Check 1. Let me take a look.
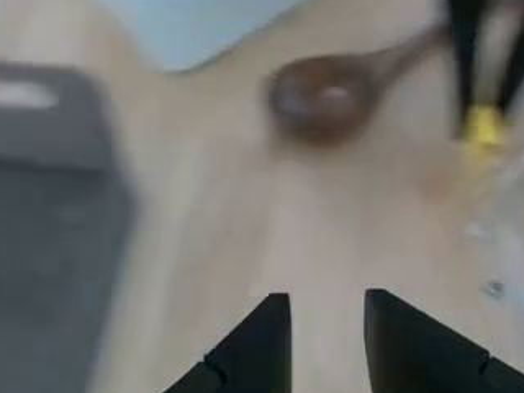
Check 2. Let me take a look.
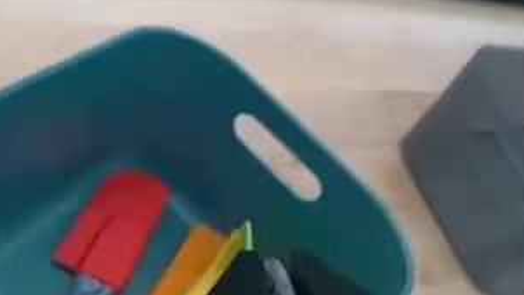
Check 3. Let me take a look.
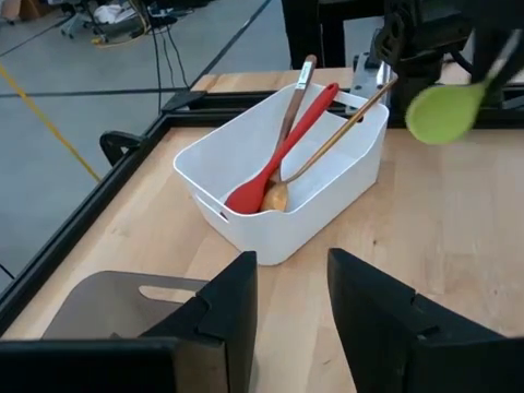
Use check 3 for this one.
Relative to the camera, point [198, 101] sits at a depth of 0.58 meters.
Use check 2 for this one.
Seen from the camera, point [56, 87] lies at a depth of 0.18 meters.
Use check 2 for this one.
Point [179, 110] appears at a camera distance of 0.25 meters.
